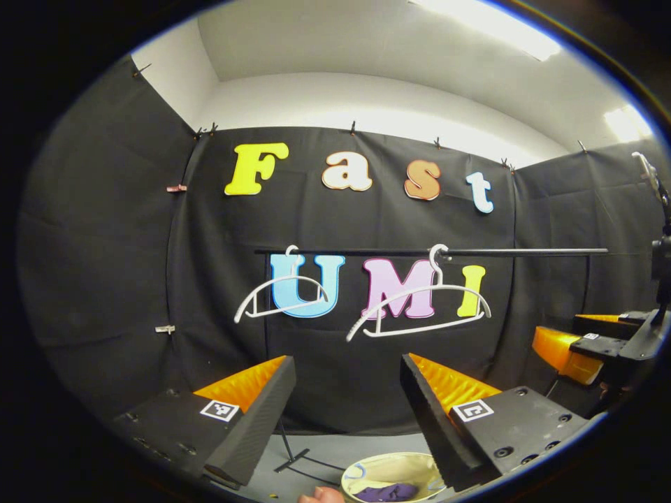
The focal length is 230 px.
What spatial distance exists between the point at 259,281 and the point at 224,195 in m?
0.493

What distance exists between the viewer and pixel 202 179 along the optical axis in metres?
0.936

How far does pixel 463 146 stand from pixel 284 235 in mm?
1237

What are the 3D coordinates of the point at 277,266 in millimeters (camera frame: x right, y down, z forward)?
(-245, 72, 923)

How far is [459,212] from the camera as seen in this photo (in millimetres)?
1008

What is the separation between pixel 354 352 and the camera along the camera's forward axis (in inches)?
34.76

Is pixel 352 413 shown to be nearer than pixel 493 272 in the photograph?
Yes

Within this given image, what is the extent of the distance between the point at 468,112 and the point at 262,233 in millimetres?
1770

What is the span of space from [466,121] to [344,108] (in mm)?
903

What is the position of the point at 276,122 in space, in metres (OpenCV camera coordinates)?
(-0.356, -0.847, 1.065)

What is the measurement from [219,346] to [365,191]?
108.2 cm

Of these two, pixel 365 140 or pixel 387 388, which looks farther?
pixel 365 140

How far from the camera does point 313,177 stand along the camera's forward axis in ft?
3.204

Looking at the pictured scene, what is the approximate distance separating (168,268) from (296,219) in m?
0.677

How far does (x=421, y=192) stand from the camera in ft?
3.285

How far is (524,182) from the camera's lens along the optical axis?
97.3cm

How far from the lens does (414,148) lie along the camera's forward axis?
1.030 m

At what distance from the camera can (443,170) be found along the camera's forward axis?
3.358ft

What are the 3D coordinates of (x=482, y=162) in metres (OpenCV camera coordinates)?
(0.902, -0.638, 1.063)

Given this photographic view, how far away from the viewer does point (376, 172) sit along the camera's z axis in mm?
998
